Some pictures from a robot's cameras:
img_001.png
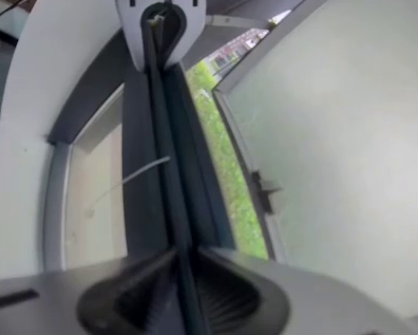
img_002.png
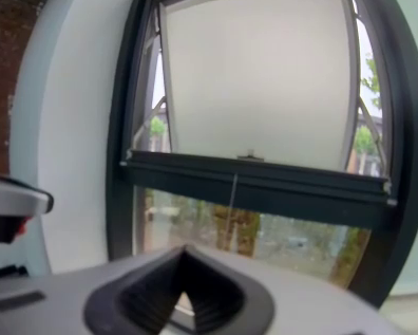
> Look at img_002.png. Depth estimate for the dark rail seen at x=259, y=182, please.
Approx. 15.1 inches
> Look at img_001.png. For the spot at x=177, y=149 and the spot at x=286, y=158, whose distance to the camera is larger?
The spot at x=286, y=158
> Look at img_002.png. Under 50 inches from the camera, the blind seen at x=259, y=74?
Yes
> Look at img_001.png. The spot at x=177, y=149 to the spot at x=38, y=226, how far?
Approx. 28.2 inches
